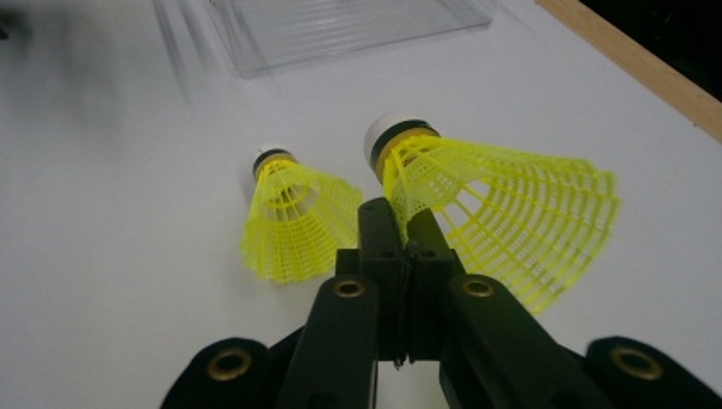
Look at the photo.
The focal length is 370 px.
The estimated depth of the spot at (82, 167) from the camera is 222 millimeters.
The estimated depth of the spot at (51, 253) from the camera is 191 millimeters.
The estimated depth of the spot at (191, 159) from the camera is 234 millimeters.
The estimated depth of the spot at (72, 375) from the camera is 162 millimeters.
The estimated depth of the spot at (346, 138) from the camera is 258 millimeters.
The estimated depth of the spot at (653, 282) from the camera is 218 millimeters.
